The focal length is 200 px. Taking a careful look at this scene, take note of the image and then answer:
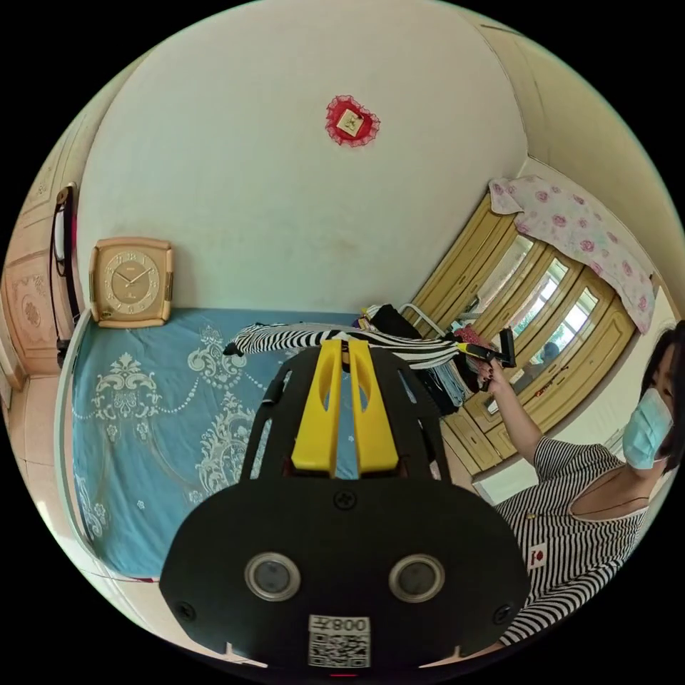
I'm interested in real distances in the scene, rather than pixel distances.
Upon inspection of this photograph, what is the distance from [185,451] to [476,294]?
181.8 centimetres

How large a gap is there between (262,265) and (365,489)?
889 mm

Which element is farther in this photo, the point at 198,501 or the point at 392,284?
the point at 392,284

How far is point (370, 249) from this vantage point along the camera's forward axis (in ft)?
3.367

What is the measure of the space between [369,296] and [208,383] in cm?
111.1

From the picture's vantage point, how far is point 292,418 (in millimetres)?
75

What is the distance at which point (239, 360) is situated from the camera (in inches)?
26.11

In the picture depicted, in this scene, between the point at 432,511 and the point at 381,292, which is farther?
the point at 381,292

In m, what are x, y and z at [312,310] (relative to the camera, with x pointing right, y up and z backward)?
(-0.192, 0.214, -1.145)

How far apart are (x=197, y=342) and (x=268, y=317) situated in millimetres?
361

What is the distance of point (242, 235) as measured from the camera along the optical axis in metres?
0.620

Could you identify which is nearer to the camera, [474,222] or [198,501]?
[198,501]

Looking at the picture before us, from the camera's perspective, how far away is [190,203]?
1.379 ft

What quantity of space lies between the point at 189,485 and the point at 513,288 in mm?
1921

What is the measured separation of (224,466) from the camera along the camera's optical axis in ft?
1.317

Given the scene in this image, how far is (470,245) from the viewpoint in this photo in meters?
1.272

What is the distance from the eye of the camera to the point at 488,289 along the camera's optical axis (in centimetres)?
123.9

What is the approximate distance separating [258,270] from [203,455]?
714 millimetres

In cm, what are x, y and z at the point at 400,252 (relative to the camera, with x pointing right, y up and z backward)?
(35.3, 60.8, -117.9)

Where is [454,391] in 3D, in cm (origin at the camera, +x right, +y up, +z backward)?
(54.8, -22.1, -91.0)

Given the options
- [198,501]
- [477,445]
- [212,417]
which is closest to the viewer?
[198,501]

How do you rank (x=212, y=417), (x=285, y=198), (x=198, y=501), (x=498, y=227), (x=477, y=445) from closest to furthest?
(x=198, y=501) < (x=212, y=417) < (x=285, y=198) < (x=498, y=227) < (x=477, y=445)

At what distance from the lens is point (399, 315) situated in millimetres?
1239
